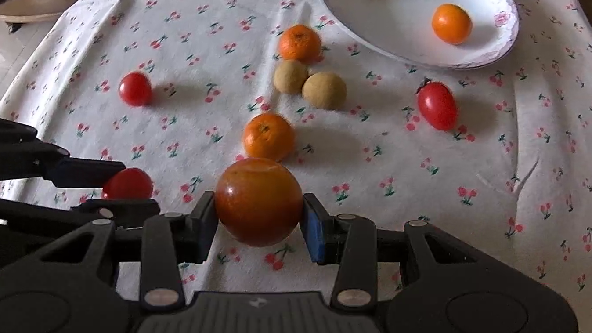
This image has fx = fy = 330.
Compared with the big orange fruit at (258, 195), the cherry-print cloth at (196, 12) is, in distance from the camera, farther.
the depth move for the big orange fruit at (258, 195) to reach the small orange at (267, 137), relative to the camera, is farther
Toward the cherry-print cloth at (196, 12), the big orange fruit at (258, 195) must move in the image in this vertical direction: up.
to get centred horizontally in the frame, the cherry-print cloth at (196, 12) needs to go right.
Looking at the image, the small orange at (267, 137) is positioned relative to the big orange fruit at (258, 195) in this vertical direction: up.
